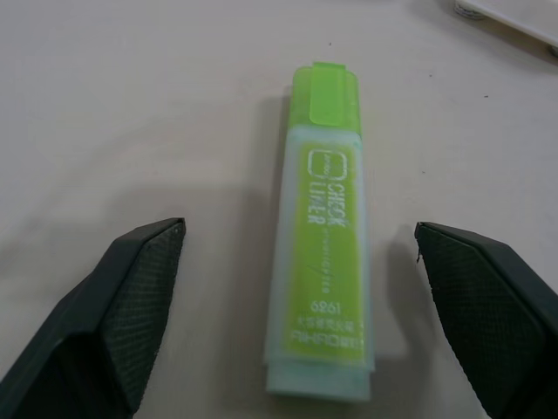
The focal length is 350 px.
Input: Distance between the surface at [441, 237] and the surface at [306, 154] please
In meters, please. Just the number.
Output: 0.043
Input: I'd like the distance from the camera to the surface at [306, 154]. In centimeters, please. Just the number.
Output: 10.2
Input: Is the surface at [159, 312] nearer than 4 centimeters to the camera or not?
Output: No.
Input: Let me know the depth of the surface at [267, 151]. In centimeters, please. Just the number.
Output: 12.6
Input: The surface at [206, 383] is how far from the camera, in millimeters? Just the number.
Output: 83
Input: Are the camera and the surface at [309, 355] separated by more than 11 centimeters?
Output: No.
